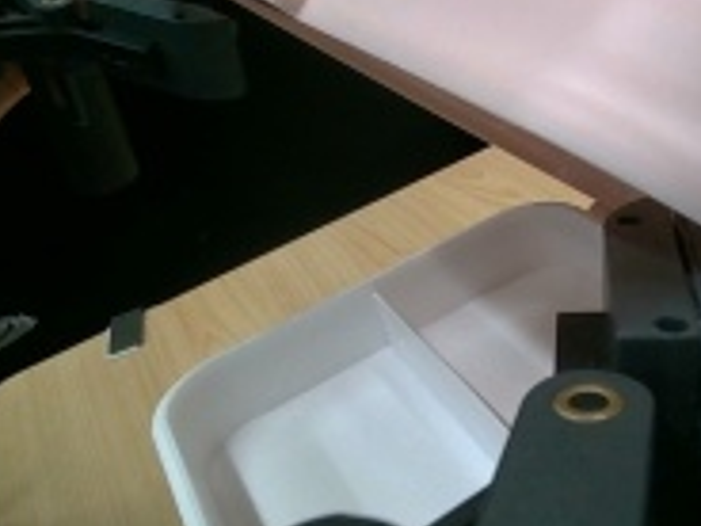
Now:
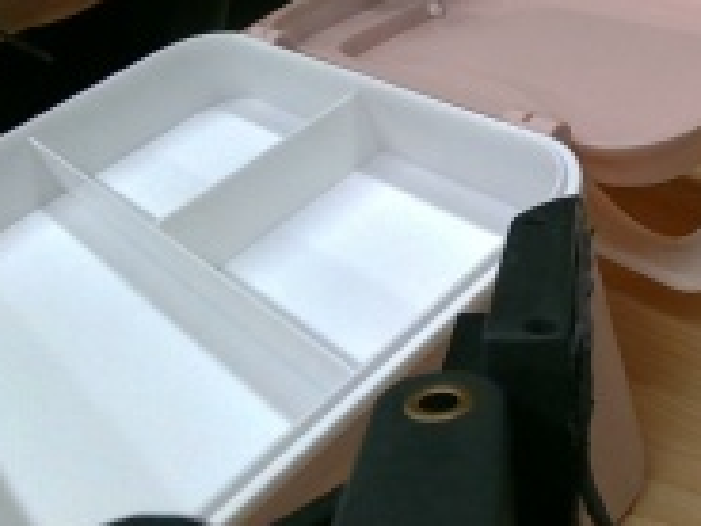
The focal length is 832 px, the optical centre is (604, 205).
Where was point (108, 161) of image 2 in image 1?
[432, 318]
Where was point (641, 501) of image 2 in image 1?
out of view
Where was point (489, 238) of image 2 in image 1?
out of view
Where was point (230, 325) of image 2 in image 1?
out of view
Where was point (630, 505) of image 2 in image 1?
out of view
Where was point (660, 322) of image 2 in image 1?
out of view
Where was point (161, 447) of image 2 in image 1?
out of view
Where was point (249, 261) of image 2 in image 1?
hidden
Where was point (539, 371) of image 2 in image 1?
on the gripper
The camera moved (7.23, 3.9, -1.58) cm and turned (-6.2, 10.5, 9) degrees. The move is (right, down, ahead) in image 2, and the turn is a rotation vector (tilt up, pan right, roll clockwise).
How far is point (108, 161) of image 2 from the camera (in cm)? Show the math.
In image 1: (432, 318)
Lens distortion: small
With the camera's turn undone = (432, 318) rotated by (6.2, -10.5, -9) degrees = (282, 270)
Disparity in x = 282 − 108 = 174 px
Pixels from centre = 282 − 604 = -322 px
Depth = (focal length × move right − pixels from centre × move ahead) ÷ disparity = (832 × 7.23 − (-322) × (-1.58)) ÷ 174 = (6015.36 − 508.76) ÷ 174 = 5506.6 ÷ 174 = 31.6 cm
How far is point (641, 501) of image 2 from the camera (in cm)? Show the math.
In image 1: out of view, so can't triangulate
Depth by eye ≈ 27.8 cm
